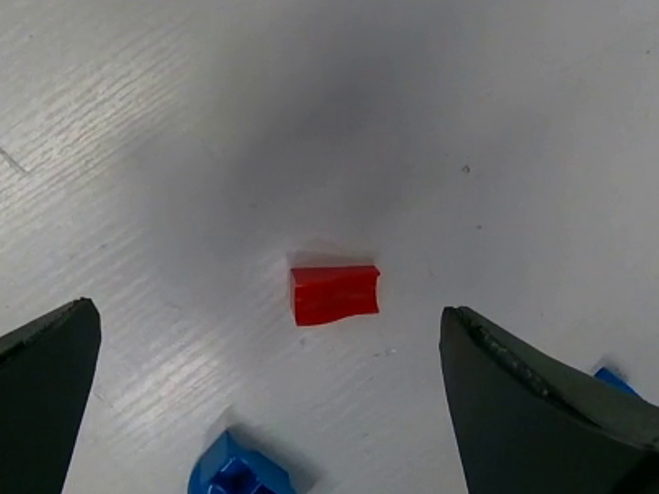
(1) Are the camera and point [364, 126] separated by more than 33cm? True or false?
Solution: False
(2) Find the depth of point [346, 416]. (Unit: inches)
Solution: 10.0in
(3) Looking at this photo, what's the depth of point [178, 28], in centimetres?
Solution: 20.9cm
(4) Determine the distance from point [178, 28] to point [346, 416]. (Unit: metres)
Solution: 0.157m
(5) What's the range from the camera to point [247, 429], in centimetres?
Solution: 24.8cm
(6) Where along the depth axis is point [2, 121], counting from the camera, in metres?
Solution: 0.206m
